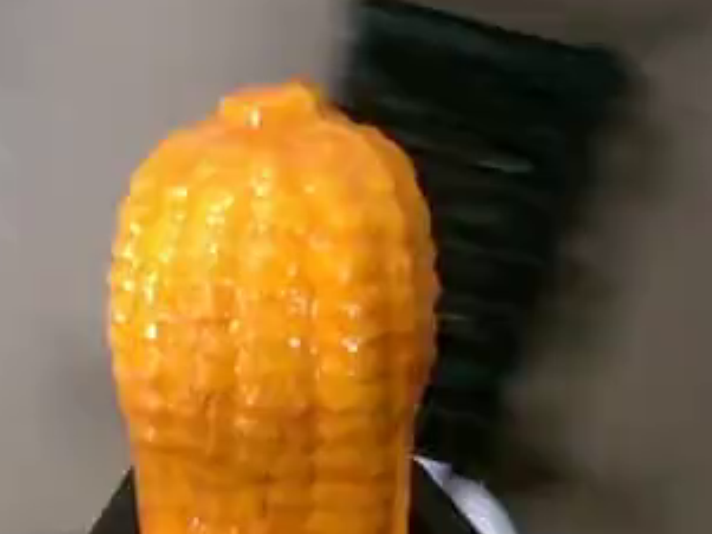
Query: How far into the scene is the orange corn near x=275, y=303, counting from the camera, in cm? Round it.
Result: 11 cm
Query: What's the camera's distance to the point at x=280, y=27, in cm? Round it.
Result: 41 cm
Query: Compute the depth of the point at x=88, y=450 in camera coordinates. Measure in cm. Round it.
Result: 51 cm
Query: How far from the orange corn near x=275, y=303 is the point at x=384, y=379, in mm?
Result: 16 mm
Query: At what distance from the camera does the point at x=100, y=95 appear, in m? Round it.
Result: 0.43 m
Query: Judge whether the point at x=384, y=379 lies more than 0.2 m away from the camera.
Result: no
